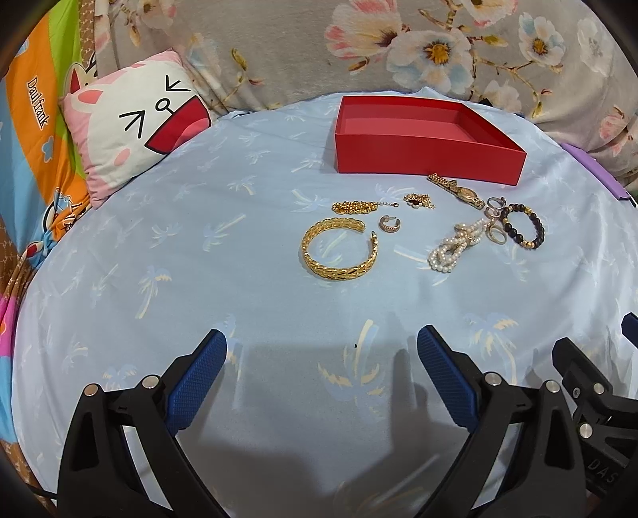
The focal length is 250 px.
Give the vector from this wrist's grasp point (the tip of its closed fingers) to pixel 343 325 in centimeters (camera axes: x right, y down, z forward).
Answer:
(1.5, 0.5, 1.0)

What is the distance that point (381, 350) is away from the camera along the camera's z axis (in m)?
0.13

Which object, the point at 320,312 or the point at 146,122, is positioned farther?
the point at 146,122

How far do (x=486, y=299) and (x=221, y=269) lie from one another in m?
0.20

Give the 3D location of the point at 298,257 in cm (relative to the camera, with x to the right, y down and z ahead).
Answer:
(-1.5, -0.1, 18.3)

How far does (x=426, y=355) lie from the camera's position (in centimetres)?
9.9

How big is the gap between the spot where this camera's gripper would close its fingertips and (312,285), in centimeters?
3.7

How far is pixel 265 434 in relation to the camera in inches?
3.94

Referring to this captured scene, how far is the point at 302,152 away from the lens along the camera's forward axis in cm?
32.9

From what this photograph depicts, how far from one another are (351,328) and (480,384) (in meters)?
0.08

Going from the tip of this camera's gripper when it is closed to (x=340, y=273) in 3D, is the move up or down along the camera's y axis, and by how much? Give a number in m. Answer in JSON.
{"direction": "up", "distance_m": 0.025}

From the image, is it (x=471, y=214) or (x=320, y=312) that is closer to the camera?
(x=320, y=312)

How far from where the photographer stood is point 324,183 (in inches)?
10.14

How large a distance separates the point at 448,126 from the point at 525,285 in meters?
0.37

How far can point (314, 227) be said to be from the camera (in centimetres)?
20.0

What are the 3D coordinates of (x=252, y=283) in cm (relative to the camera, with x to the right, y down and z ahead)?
(-4.7, 1.8, 17.0)

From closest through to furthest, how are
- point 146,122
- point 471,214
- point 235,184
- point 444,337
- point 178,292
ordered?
point 444,337 → point 178,292 → point 471,214 → point 235,184 → point 146,122

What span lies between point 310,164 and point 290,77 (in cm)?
37.9

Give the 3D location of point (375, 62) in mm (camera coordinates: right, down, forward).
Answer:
(131, -462, 429)

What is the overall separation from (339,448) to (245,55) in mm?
697

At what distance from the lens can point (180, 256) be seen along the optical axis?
0.655 feet

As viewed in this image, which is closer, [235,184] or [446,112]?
[235,184]

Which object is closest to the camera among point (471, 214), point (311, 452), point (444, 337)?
point (311, 452)

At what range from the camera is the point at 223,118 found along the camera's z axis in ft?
1.82

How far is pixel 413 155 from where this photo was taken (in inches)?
9.33

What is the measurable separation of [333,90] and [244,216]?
1.588ft

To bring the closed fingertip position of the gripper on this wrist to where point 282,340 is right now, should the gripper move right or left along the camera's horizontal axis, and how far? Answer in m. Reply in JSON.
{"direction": "left", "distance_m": 0.021}
